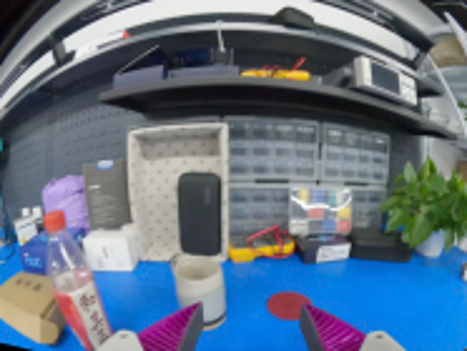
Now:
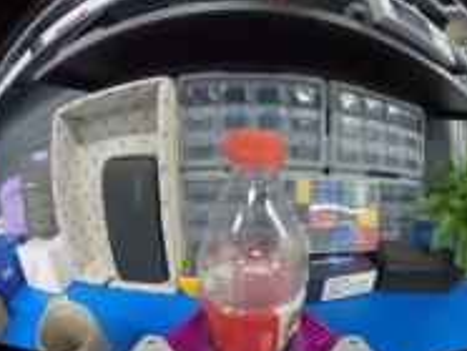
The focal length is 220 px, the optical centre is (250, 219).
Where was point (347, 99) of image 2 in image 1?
[333, 134]
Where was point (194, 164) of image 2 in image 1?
[235, 177]
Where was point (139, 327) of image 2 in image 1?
hidden
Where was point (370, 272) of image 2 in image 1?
[346, 244]
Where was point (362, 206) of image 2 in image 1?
[341, 206]
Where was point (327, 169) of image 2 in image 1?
[318, 181]
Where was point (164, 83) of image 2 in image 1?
[225, 128]
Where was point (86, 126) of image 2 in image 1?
[150, 145]
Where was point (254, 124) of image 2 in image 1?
[273, 153]
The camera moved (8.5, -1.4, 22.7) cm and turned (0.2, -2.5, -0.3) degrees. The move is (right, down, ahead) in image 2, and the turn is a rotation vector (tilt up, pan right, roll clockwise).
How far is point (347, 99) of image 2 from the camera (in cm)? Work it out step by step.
Same point in image 1: (333, 134)
Lens distortion: too large to triangulate
Depth ~ 34.7 cm
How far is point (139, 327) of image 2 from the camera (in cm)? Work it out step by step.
Same point in image 1: hidden, so can't triangulate
Depth ~ 25.8 cm
